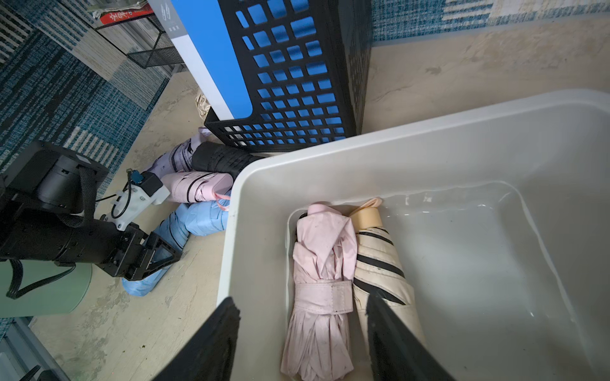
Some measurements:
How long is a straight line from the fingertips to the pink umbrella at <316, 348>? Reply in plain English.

From the end effector fingertips to the pink umbrella at <316, 348> it is 16.8 centimetres.

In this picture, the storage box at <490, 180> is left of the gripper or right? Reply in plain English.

The side of the gripper that the storage box at <490, 180> is on is the right.

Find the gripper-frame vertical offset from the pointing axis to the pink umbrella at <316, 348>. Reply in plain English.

The gripper's vertical error to the pink umbrella at <316, 348>, expressed in its own frame, is 15.2 centimetres down.

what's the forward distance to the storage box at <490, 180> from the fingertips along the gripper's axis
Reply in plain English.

In the gripper's forward direction, the gap from the tips to the storage box at <490, 180> measures 15.7 centimetres.

